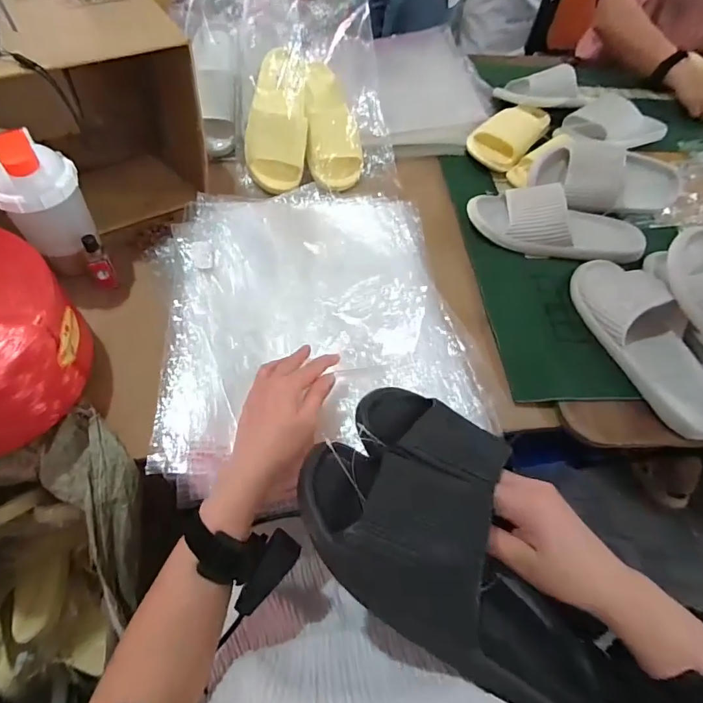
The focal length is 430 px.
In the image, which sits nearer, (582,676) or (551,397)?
(582,676)

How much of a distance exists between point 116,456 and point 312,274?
33.3 cm

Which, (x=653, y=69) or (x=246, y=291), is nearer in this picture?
(x=246, y=291)

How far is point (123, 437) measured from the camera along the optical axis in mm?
569

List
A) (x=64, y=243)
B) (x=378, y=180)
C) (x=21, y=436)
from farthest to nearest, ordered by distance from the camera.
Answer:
(x=378, y=180)
(x=64, y=243)
(x=21, y=436)

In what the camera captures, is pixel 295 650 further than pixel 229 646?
No

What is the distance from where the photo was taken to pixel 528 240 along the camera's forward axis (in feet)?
2.27

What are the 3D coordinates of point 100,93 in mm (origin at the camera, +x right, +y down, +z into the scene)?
(-453, -463, 714)

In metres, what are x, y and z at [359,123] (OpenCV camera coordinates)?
(0.011, -0.410, 0.757)

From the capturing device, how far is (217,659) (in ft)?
1.54

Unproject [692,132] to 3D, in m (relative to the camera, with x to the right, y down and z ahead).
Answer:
(0.801, -0.526, 1.086)

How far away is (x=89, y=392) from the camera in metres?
0.50

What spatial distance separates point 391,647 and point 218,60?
2.953 ft

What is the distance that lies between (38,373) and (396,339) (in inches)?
16.08

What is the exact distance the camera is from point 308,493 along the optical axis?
318 mm

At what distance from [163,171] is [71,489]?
1.962 ft

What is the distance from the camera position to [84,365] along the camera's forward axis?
50.6 centimetres

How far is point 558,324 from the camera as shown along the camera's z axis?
64.1 cm

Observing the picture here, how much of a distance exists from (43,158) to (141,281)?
7.61 inches

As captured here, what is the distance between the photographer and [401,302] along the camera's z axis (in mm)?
559

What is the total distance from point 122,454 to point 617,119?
3.432ft

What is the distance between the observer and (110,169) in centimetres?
76.8

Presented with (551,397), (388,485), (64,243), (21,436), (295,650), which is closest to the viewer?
(388,485)
